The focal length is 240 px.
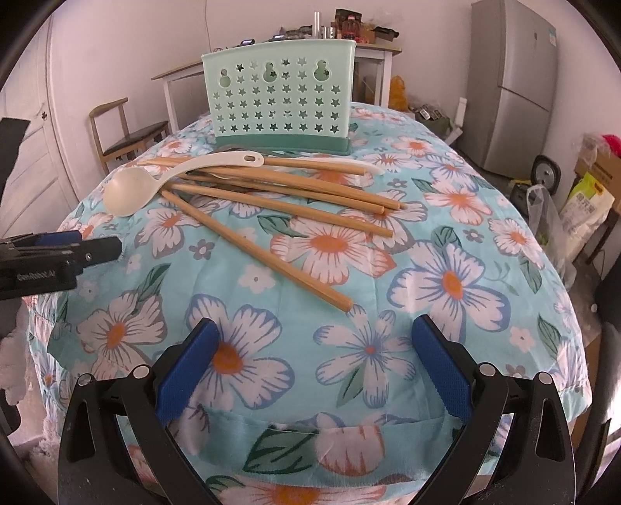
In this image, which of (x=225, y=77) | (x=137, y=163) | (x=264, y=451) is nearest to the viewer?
(x=264, y=451)

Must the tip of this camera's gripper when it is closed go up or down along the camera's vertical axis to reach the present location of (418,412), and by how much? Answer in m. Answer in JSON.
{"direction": "down", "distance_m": 0.022}

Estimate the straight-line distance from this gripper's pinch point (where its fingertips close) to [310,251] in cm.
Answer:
4.0

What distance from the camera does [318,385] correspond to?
0.268ft

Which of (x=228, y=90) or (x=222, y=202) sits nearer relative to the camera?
(x=222, y=202)

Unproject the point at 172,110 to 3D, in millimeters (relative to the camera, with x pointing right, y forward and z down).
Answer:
(-779, 925, -775)

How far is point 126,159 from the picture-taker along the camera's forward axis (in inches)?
40.74

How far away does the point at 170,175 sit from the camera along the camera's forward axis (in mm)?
171

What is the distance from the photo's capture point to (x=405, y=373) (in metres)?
0.08

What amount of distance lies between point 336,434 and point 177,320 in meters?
0.09

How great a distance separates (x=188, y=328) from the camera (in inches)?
3.89

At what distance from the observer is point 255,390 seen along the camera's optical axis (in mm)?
80

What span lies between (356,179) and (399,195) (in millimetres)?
43

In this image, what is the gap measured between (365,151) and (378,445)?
0.28 meters

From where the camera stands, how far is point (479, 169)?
149.3cm

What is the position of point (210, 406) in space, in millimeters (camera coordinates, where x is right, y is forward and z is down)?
(-42, 73, 59)

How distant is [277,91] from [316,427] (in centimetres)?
29.1

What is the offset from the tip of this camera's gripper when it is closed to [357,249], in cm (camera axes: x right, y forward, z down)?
(2.2, 0.8, -4.0)

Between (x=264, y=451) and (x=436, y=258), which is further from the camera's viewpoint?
(x=436, y=258)

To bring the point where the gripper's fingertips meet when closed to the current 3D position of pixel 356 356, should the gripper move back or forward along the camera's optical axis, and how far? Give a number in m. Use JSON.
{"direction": "back", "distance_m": 0.039}

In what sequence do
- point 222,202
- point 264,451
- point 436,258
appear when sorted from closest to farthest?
point 264,451, point 436,258, point 222,202

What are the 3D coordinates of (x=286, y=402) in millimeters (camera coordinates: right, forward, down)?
(-12, 77, 55)

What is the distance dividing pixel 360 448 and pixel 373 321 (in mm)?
57

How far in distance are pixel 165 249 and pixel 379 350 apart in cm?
14.1

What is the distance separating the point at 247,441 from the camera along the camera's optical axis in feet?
0.21

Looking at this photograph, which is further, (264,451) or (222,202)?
(222,202)

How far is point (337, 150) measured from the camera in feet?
0.86
